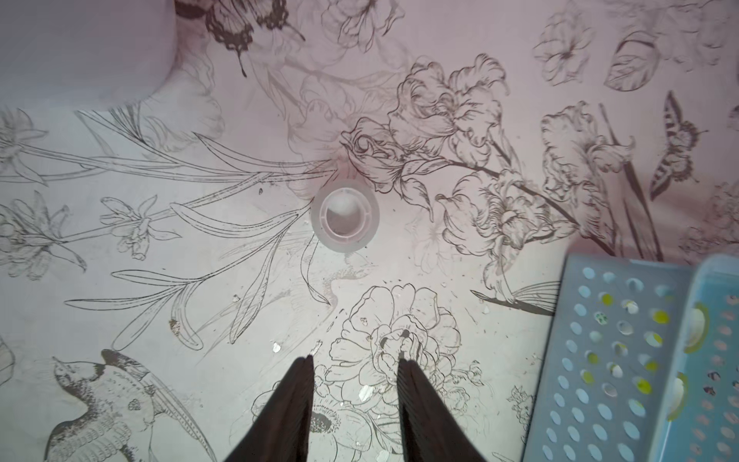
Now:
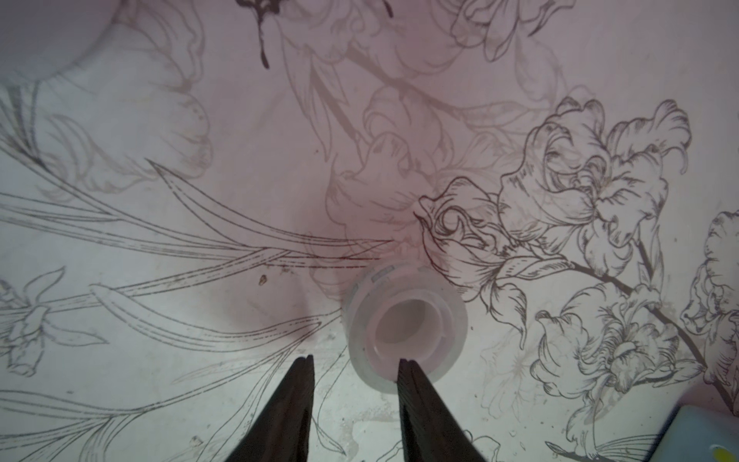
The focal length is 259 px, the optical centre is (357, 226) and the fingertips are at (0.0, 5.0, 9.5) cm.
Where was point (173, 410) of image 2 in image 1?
[220, 277]
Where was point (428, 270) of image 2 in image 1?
[356, 174]
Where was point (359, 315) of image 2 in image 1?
[318, 203]
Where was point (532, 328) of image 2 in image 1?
[435, 207]
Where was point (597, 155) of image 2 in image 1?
[445, 92]
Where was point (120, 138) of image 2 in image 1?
[179, 123]
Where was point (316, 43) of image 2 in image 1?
[268, 60]
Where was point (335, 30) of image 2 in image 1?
[277, 52]
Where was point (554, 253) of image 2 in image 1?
[436, 155]
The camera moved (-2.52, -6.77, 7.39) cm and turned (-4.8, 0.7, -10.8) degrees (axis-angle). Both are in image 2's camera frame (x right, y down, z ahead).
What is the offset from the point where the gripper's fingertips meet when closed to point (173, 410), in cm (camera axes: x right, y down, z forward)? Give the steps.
Same point in image 1: (220, 277)
Lens distortion: small
Corrected for the turn = (220, 277) rotated by (4.8, -0.7, 10.8) degrees = (212, 229)
Shift in y = 229 - 410 = -181 px
Pixels from centre = 229 - 226 = 3 px
Depth = (focal length * move down - pixels from centre * move ahead) / shift = (259 * (-6.77) - 3 * 7.39) / (-181) = (-1753.43 - 22.17) / (-181) = -1775.6 / (-181) = 9.8 cm
Right of the camera ~ -6.9 cm
Down from the camera ~ 6.5 cm
Offset = (right, down, depth) - fingertips = (-6.9, 6.5, 9.8) - (0.0, 5.0, 9.5) = (-6.9, 1.5, 0.3) cm
If I closed now, would that point be between the fingertips? no
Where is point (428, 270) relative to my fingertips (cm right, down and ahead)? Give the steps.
Same point in image 1: (356, 174)
Lens distortion: small
Corrected for the turn = (356, 174) rotated by (4.8, -0.7, 10.8) degrees = (365, 152)
Shift in y = 152 - 270 = -118 px
Pixels from centre = 152 - 226 = -74 px
Depth = (focal length * move down - pixels from centre * move ahead) / shift = (259 * (-6.77) - (-74) * 7.39) / (-118) = (-1753.43 - (-546.86)) / (-118) = -1206.57 / (-118) = 10.2 cm
Right of the camera = (x - centre x) * depth / focal length = (428 - 357) * 10.2 / 259 = 2.8 cm
Down from the camera = (y - centre y) * depth / focal length = (270 - 226) * 10.2 / 259 = 1.7 cm
Offset = (right, down, depth) - fingertips = (2.8, 1.7, 10.2) - (0.0, 5.0, 9.5) = (2.8, -3.3, 0.7) cm
If I closed now, would that point be between the fingertips? no
